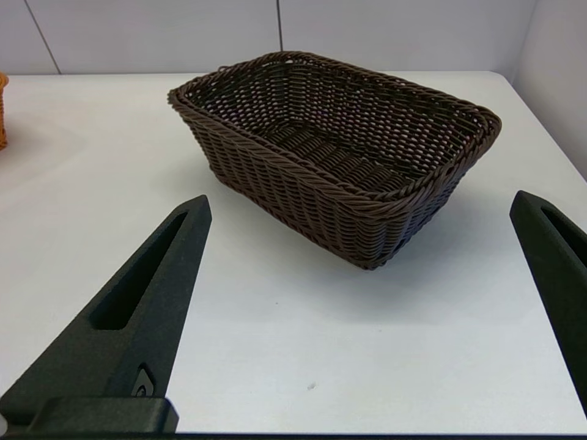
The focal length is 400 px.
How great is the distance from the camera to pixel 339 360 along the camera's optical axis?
0.322 m

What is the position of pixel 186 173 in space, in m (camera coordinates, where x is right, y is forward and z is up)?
(-0.144, 0.547, 0.063)

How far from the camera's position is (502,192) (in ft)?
1.544

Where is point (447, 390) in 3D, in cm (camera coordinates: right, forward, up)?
(11.9, 29.5, -13.2)

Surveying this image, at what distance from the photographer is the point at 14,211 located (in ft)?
1.659

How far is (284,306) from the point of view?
368 mm

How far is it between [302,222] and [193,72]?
0.510 metres

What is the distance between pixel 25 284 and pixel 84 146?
274 millimetres

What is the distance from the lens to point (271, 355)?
1.085 ft

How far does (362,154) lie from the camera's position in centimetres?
52.6

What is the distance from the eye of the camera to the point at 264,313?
36.4cm

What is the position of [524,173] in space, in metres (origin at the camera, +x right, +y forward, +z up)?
(0.304, 0.496, 0.061)

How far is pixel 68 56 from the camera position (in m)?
0.779

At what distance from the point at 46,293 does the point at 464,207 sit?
45.5 cm

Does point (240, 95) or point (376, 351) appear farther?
point (240, 95)

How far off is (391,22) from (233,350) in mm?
619

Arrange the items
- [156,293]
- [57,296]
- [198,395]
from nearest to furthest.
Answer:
[156,293], [198,395], [57,296]

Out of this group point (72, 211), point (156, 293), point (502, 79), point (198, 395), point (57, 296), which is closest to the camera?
point (156, 293)

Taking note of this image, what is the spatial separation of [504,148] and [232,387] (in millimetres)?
483

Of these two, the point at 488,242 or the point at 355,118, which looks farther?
the point at 355,118

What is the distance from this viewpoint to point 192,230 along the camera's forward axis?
11.1 centimetres

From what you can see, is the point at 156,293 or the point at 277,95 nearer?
the point at 156,293

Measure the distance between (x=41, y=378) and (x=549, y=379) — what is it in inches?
13.54
